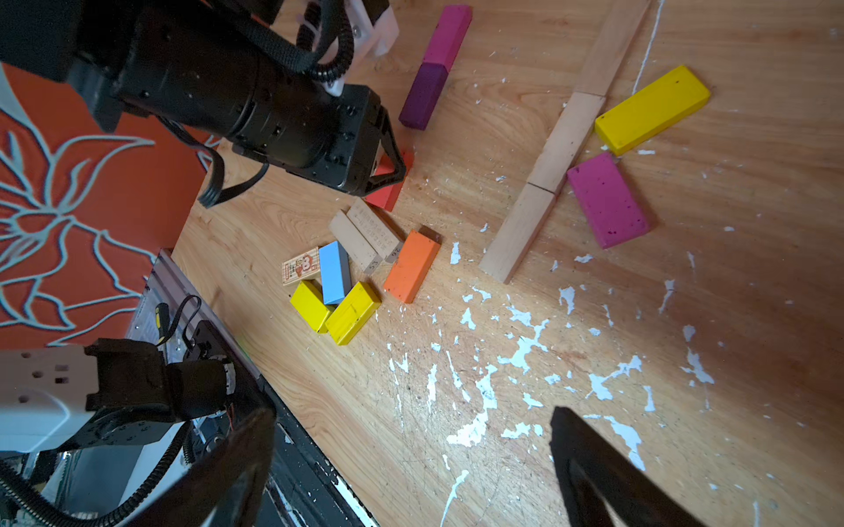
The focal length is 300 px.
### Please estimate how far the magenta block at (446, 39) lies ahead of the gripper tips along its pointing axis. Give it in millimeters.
305 millimeters

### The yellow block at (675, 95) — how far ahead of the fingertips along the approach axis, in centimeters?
16.7 centimeters

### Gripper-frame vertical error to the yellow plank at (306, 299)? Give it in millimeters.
99 millimeters down

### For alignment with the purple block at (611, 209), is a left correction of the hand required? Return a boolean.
false

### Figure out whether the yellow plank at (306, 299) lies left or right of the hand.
left

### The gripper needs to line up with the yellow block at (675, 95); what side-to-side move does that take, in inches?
7.1 inches right

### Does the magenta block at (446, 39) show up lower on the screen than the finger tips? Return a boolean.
false

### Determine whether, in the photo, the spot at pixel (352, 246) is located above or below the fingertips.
above

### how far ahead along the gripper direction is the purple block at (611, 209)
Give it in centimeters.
14.0 centimeters

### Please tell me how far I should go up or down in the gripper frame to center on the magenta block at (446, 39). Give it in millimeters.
140 millimeters up

